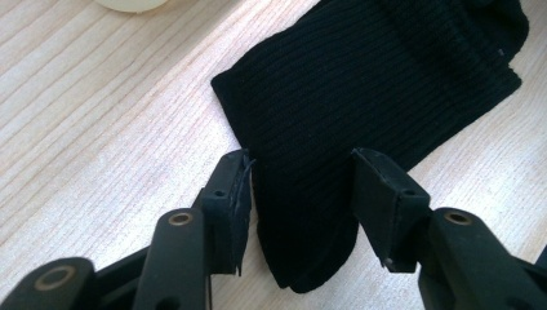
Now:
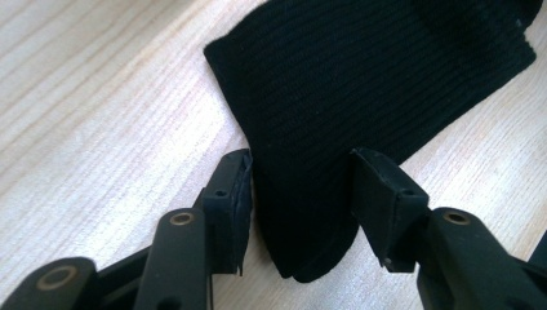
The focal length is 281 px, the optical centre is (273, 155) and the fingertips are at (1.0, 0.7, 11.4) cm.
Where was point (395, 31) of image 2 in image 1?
[386, 61]
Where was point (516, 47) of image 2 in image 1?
[499, 74]
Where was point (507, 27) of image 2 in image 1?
[491, 56]
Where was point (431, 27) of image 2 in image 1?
[417, 57]
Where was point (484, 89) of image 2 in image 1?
[471, 113]
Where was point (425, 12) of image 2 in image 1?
[410, 44]
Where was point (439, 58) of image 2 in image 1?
[426, 85]
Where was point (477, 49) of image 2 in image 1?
[461, 77]
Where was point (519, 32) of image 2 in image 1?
[503, 60]
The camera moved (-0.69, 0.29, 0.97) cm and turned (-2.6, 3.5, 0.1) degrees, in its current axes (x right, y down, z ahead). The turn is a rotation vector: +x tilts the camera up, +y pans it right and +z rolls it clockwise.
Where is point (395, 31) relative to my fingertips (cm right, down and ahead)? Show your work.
Same point in image 1: (386, 61)
Lens distortion: small
Without the rotation = (386, 61) rotated by (2.6, -3.5, -0.1) degrees = (368, 49)
Parallax in x = 368 - 395 = -27 px
Pixels from centre = 368 - 273 = 95 px
Depth = (focal length · move right - pixels from centre · move ahead) / parallax = (281 · (-0.69) - 95 · 0.97) / (-27) = (-193.89 - 92.15) / (-27) = -286.04 / (-27) = 10.6 cm
Right of the camera = (x - centre x) · depth / focal length = (395 - 273) · 10.6 / 281 = 4.6 cm
Down from the camera = (y - centre y) · depth / focal length = (31 - 155) · 10.6 / 281 = -4.7 cm
From the fingertips = (right, down, depth) - fingertips = (4.6, -4.7, 10.6) - (1.0, 0.7, 11.4) = (3.6, -5.4, -0.8) cm
Would closing now pinch that exact spot? no
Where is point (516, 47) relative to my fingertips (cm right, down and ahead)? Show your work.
Same point in image 1: (499, 74)
Lens distortion: small
Without the rotation = (499, 74) rotated by (2.6, -3.5, -0.1) degrees = (475, 64)
Parallax in x = 475 - 516 = -41 px
Pixels from centre = 475 - 273 = 202 px
Depth = (focal length · move right - pixels from centre · move ahead) / parallax = (281 · (-0.69) - 202 · 0.97) / (-41) = (-193.89 - 195.94) / (-41) = -389.83 / (-41) = 9.5 cm
Right of the camera = (x - centre x) · depth / focal length = (516 - 273) · 9.5 / 281 = 8.2 cm
Down from the camera = (y - centre y) · depth / focal length = (47 - 155) · 9.5 / 281 = -3.7 cm
From the fingertips = (right, down, depth) - fingertips = (8.2, -3.7, 9.5) - (1.0, 0.7, 11.4) = (7.2, -4.4, -1.9) cm
Would closing now pinch that exact spot? no
